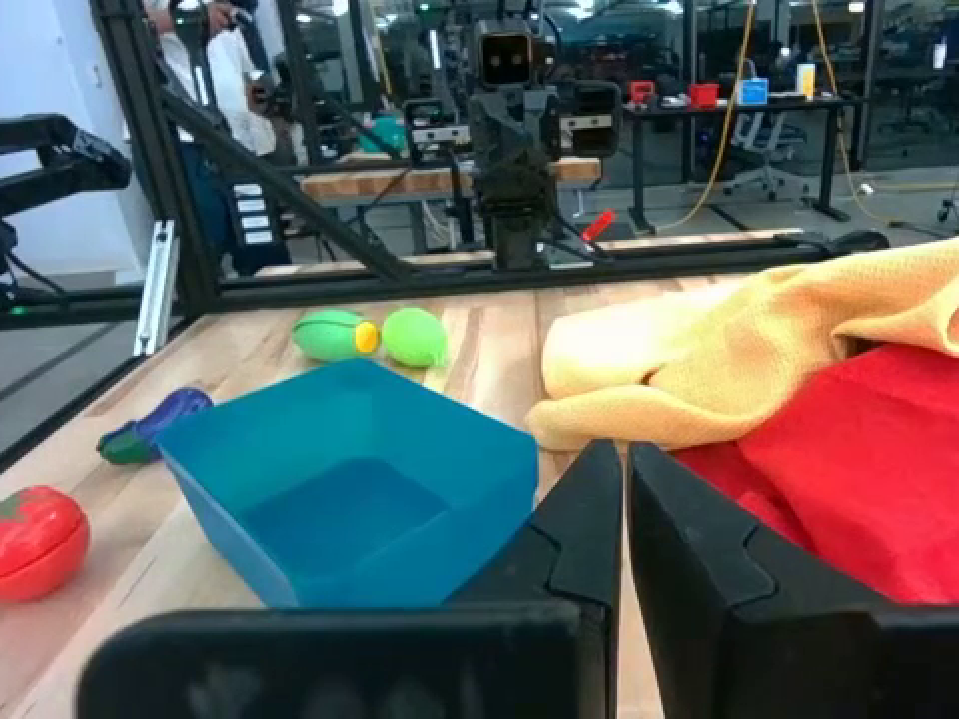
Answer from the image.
Is the teal tupperware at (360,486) at a distance of more than 400 mm from the gripper's fingertips, in a straight line? Format: JSON
Answer: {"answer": false}
In the camera's frame, what displacement brings the teal tupperware at (360,486) to where the yellow cloth at (674,368) is? Give left/right, up/down and forward/back. [mm] Count right and up and forward as positive. Format: JSON
Answer: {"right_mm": 195, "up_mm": 73, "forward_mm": 11}
